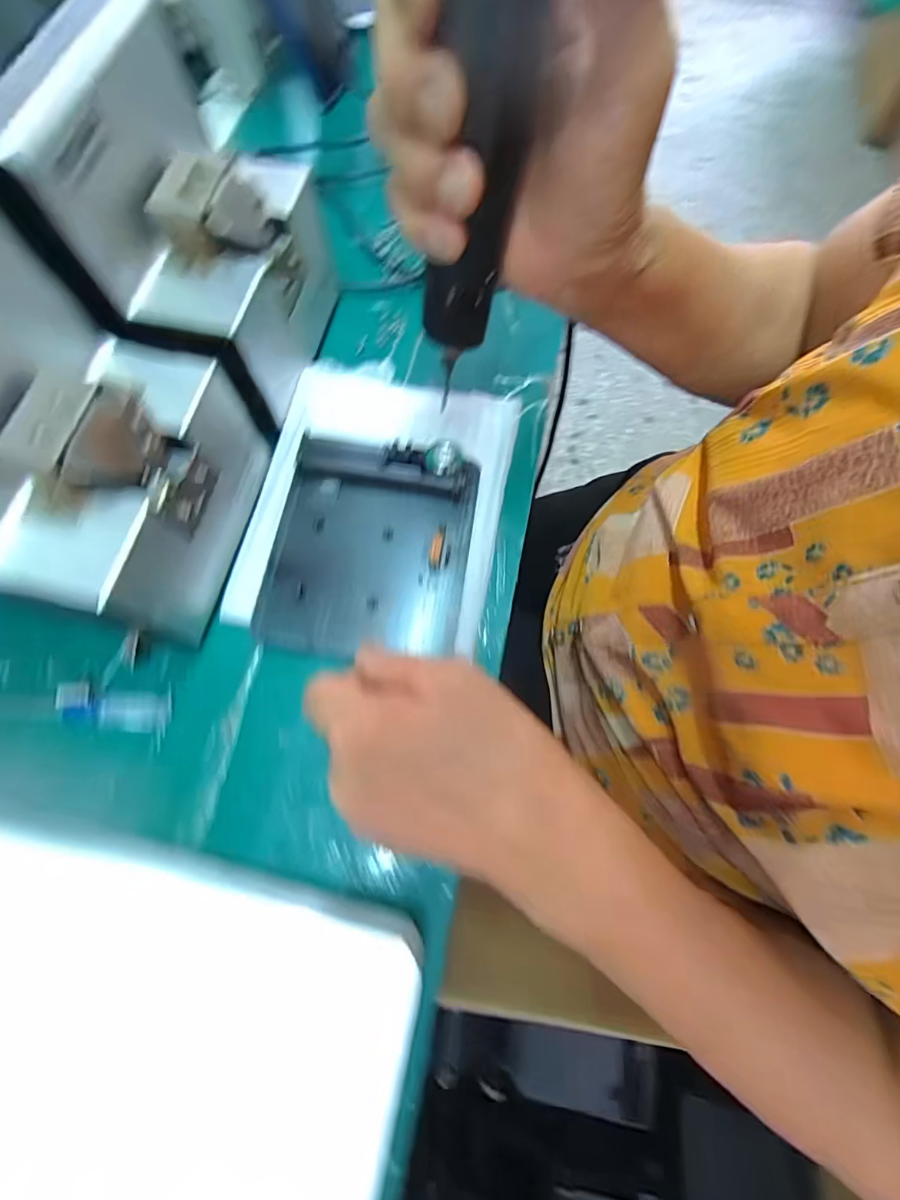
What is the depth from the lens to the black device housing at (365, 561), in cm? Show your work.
Edge pixels: (271, 549), (469, 549)
Real size across the line of sight ~ 11.3 cm
Size in pixels = 469 - 271 = 198 px
Focal length ~ 470 px
Depth = focal length * real size / size in pixels = 470 * 11.3 / 198 = 26.8 cm
